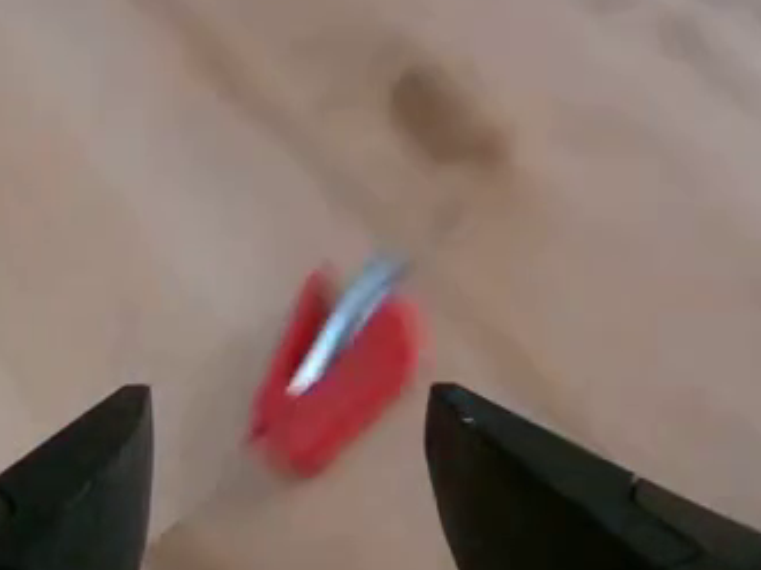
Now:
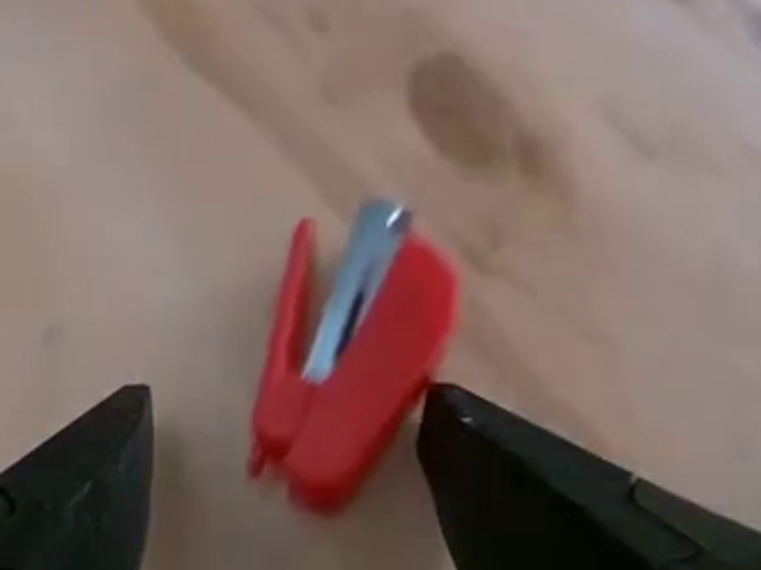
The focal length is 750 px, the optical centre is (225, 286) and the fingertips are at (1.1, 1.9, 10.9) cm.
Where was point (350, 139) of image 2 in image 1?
[344, 143]
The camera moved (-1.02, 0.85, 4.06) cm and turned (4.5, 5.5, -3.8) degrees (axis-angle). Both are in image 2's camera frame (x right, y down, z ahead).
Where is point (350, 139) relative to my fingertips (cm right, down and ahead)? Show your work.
In image 1: (344, 143)
Lens distortion: small
Corrected for the turn = (344, 143) rotated by (-4.5, -5.5, 3.8) degrees = (277, 210)
Parallax in x = 277 - 350 = -73 px
Pixels from centre = 277 - 225 = 52 px
Depth = (focal length * move right - pixels from centre * move ahead) / parallax = (750 * (-1.02) - 52 * 4.06) / (-73) = (-765 - 211.12) / (-73) = -976.12 / (-73) = 13.4 cm
Right of the camera = (x - centre x) * depth / focal length = (350 - 225) * 13.4 / 750 = 2.2 cm
Down from the camera = (y - centre y) * depth / focal length = (139 - 286) * 13.4 / 750 = -2.6 cm
From the fingertips = (right, down, depth) - fingertips = (2.2, -2.6, 13.4) - (1.1, 1.9, 10.9) = (1.1, -4.5, 2.5) cm
Between the fingers? no
